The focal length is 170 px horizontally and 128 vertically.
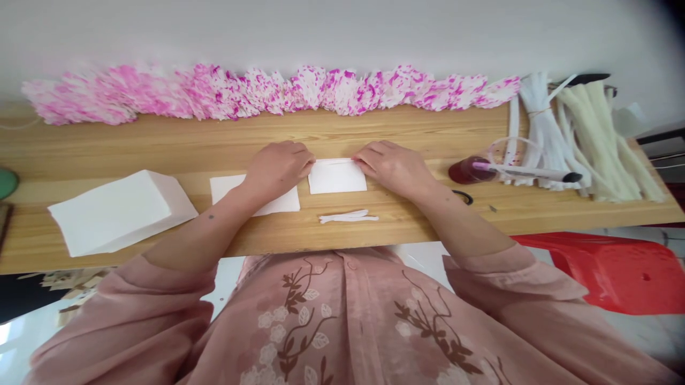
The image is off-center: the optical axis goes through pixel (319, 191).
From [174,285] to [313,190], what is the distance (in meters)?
0.235

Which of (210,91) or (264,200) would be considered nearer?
(264,200)

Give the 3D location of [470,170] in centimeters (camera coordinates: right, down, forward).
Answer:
(24.3, -4.5, 27.1)

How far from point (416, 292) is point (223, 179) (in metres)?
0.331

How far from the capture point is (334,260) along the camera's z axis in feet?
0.780

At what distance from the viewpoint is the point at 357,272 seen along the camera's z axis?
0.209 meters

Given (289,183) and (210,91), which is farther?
(210,91)

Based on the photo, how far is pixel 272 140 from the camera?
305 millimetres

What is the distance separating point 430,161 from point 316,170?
0.210 meters

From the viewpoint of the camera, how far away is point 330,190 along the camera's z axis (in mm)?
280

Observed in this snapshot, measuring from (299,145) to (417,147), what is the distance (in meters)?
0.220

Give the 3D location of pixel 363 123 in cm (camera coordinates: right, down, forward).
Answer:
(8.3, -17.1, 31.7)

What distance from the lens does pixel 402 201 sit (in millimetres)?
281

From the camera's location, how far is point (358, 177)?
11.15 inches

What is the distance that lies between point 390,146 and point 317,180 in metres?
0.130

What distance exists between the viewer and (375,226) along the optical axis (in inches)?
10.68

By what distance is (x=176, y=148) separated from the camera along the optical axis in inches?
11.83

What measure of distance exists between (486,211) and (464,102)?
26.9 cm

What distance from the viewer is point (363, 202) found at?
0.280 meters

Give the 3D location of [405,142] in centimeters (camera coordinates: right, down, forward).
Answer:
(15.8, -12.1, 31.0)
